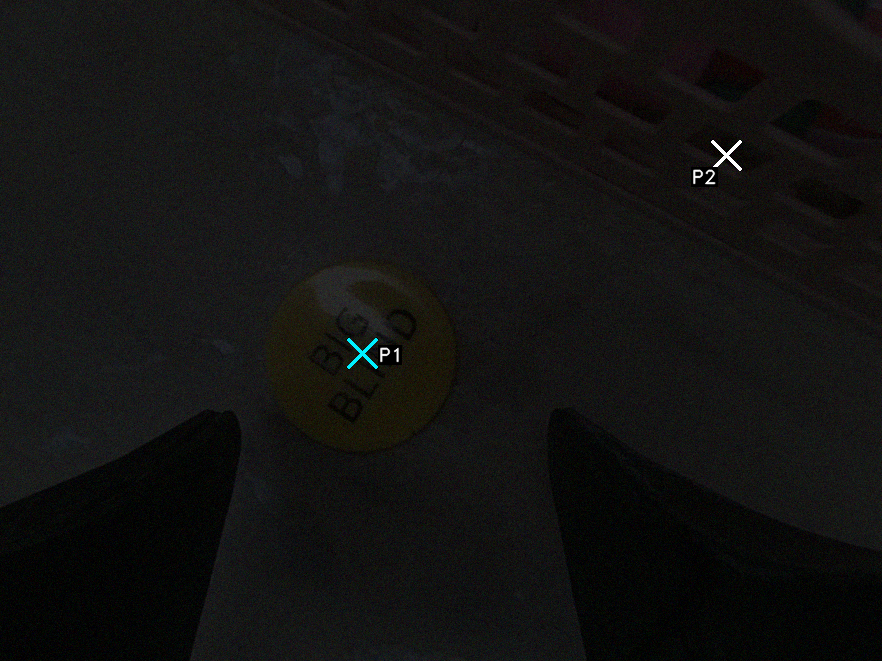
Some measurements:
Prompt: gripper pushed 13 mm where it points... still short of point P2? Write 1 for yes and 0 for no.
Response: 1

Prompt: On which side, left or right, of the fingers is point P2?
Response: right

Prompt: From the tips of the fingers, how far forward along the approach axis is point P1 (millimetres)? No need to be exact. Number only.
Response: 21

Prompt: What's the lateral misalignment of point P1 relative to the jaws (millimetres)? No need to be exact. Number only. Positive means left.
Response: 8

